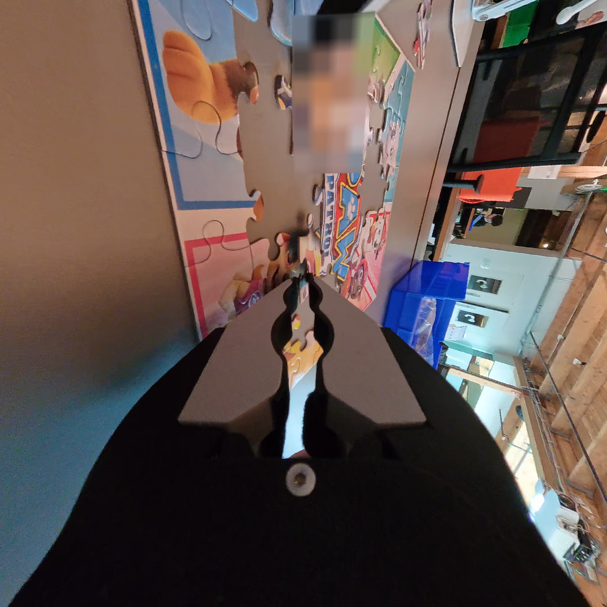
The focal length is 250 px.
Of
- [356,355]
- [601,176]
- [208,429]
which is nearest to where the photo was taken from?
[208,429]

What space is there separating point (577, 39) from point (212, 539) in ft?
5.39

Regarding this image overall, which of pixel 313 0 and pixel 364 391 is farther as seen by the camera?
pixel 313 0

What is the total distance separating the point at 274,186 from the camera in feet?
0.40

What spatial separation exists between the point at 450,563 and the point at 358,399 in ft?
0.11

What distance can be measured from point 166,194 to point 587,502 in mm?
6245

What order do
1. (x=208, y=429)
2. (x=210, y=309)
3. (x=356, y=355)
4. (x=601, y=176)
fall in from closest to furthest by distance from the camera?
(x=208, y=429) → (x=356, y=355) → (x=210, y=309) → (x=601, y=176)

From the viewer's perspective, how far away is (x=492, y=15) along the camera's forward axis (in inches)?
13.07

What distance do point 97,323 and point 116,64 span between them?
66 mm

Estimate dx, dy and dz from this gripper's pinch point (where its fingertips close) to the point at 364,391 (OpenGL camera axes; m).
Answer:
(0.017, -0.040, 0.081)

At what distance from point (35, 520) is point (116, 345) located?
0.05 metres

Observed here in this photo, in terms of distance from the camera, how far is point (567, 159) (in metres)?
0.98

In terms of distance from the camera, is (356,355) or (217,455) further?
(356,355)

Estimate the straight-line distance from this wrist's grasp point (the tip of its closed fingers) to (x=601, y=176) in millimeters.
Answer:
6882

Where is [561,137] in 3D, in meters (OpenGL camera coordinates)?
(0.975, 0.624, -0.961)

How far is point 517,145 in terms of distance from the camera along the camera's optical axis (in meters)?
1.08

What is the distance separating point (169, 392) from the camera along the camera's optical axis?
2.77 inches

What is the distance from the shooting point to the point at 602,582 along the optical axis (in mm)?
3008

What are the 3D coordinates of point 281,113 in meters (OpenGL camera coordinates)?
(-0.010, 0.083, -0.112)

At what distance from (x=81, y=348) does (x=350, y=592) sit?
3.27 inches

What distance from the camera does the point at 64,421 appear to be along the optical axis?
0.240 feet

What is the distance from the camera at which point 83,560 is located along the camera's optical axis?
0.131 ft

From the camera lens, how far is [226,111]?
0.293ft

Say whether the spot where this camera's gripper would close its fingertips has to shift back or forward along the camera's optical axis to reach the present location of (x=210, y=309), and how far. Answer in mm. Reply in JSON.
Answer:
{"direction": "back", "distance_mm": 45}

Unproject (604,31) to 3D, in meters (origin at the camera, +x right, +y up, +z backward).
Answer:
(0.998, 0.903, -0.845)

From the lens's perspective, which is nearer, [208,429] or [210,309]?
[208,429]

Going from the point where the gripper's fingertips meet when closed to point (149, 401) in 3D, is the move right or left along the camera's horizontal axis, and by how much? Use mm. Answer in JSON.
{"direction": "left", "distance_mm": 42}
